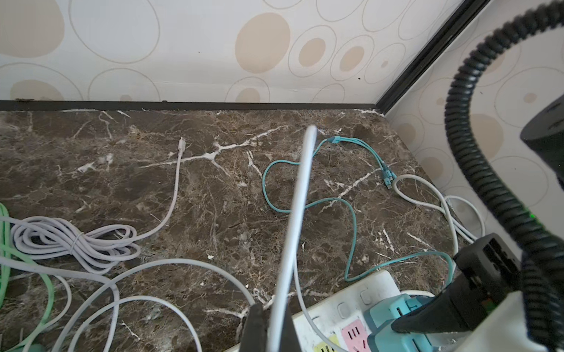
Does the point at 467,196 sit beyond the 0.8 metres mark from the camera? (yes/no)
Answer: No
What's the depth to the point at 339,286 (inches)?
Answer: 14.0 inches
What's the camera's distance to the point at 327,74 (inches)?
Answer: 22.2 inches
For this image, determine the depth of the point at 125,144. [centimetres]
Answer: 33.5 centimetres
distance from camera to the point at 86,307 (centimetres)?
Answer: 23.0 centimetres
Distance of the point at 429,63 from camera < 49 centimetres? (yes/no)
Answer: No
